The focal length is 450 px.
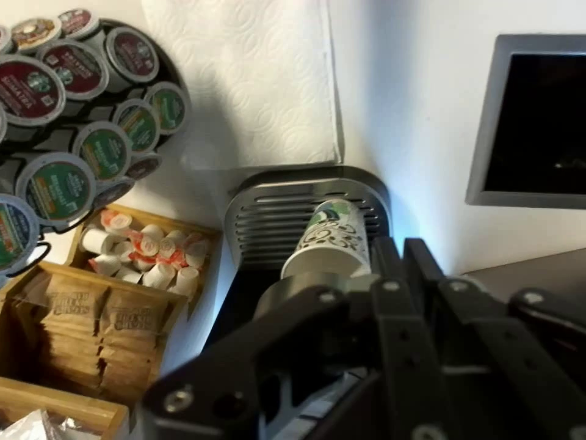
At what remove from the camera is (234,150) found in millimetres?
526

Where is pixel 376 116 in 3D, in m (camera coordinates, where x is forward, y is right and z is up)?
(0.483, 0.091, 0.113)

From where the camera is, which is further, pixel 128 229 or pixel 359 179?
pixel 128 229

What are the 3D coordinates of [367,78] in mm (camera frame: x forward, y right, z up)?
(464, 77, 147)

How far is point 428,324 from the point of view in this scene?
5.40 inches

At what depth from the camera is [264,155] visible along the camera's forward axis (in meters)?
0.521

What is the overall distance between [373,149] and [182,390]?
1.464 ft

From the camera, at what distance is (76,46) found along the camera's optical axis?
0.356 m

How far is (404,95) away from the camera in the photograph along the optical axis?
467 mm

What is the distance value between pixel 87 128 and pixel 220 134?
19.2cm

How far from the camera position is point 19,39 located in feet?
1.143

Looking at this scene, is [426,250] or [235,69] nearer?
[426,250]

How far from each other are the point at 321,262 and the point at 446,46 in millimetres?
249

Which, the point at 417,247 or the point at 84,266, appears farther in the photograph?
the point at 84,266

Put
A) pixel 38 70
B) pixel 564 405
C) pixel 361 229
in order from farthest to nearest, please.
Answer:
1. pixel 361 229
2. pixel 38 70
3. pixel 564 405

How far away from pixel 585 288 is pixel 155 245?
51.1 cm

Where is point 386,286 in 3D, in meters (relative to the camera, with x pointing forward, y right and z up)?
(0.125, 0.026, -0.019)

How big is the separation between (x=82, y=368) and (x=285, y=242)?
0.258 metres

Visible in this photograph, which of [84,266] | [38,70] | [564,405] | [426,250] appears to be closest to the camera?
[564,405]

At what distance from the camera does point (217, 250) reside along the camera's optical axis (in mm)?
581

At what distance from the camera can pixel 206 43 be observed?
1.535ft

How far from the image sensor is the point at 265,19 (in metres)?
0.447

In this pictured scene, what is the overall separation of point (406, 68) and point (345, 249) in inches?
7.92
